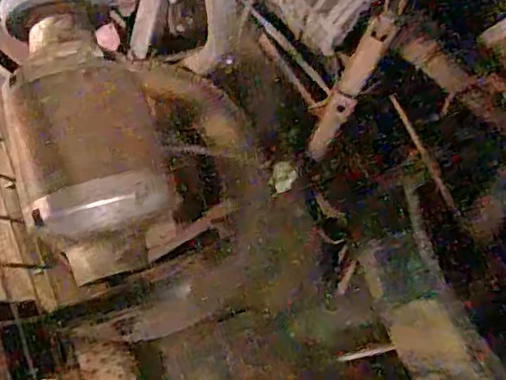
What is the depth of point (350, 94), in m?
1.073
